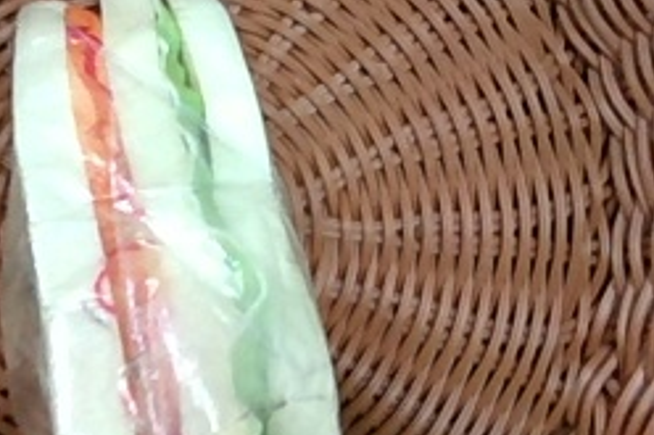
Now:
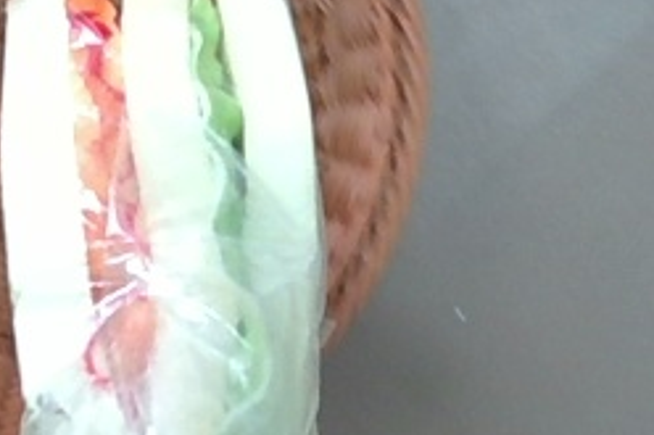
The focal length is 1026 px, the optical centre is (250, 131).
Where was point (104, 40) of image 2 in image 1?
moved
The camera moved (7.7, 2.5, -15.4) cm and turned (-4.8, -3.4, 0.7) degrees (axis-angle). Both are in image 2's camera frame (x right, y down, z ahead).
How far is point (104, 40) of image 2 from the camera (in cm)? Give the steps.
Match in image 1: it moved, so can't triangulate
Estimated depth ≈ 16.9 cm
